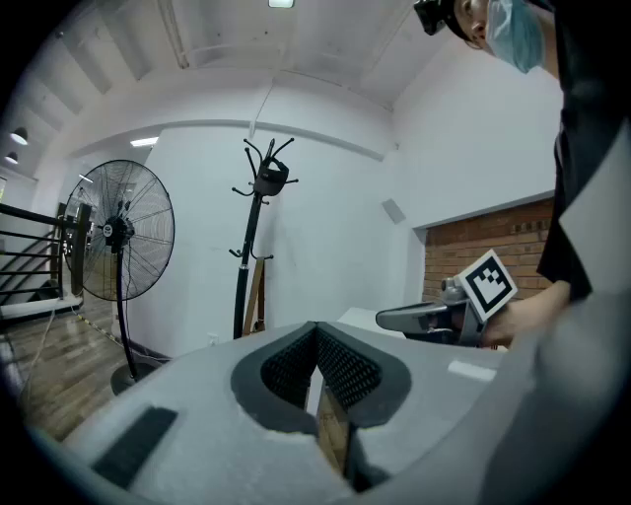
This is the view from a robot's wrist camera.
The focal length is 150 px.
Depth estimate for point (451, 214), please. I need it in centimetres. Format: JSON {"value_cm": 74.3}
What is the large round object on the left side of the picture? A pedestal fan
Can you tell if the rack at (247, 247) is closer to the camera than point (346, 257)? Format: JSON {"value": true}
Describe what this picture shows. A wide-angle view over a gripper in a white-walled room with a large fan, a black coat stand and a masked person holding a device with a black-and-white marker on it.
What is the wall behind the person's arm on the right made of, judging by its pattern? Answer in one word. Brick
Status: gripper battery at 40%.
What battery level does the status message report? 40%
